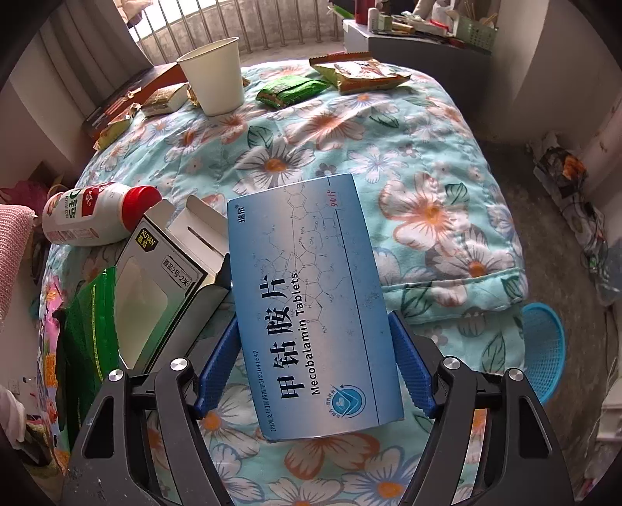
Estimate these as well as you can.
Comparing point (497, 222) with point (147, 398), the nearer to the camera is point (147, 398).
The estimated depth of point (158, 157) from the camera is twenty centimetres.
In camera coordinates, point (161, 270) has a depth of thirteen centimetres.
Checking point (126, 157) against point (159, 262), the one with less depth is point (159, 262).
In this image, the depth of point (363, 455) is roughly eleven centimetres.
Measured in 3D, the distance from point (147, 398) to point (497, 222) is twenty-three centimetres.
The estimated distance from point (159, 262) to point (363, 455) is eighteen centimetres.
